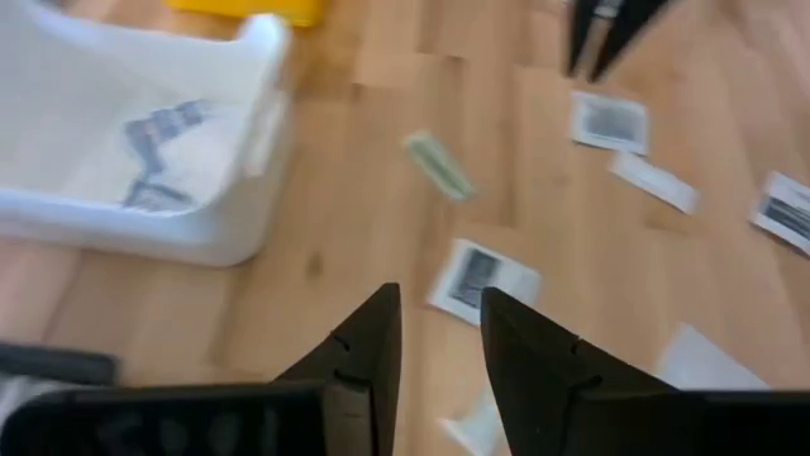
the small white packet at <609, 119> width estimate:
0.059 metres
